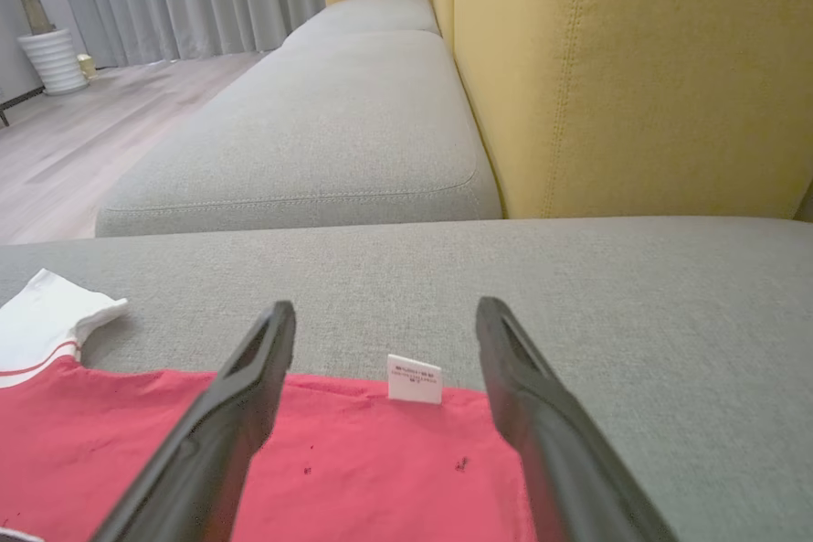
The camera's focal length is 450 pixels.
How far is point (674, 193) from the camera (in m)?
0.47
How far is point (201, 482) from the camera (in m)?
0.07
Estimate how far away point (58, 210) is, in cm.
142.6
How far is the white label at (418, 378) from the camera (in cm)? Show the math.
True size ≈ 2.7 cm
Edges: (388, 376), (442, 381)
Size in pixels = √((442 − 388)² + (381 − 376)²) = 54 px
Distance = focal length × true size ÷ size in pixels = 450 × 2.7 ÷ 54 = 22.5 cm
